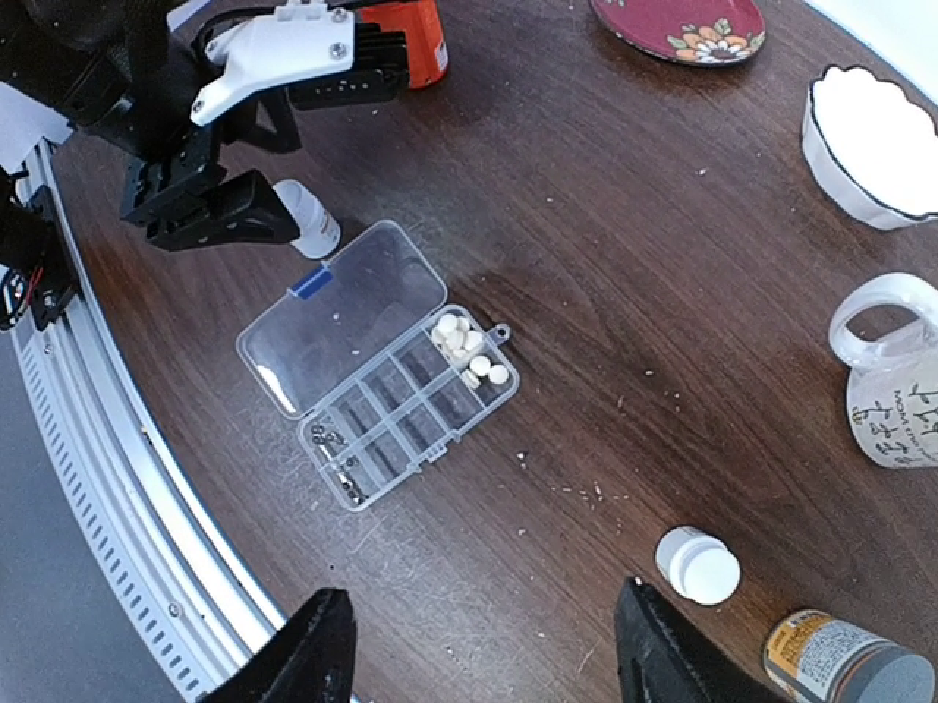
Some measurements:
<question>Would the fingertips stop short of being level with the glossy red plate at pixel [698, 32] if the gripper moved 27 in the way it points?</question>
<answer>Nope.</answer>
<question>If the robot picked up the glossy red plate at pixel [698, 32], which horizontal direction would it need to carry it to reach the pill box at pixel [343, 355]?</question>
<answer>Left.</answer>
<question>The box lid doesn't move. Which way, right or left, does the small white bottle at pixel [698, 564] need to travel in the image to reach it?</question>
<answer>Left.</answer>
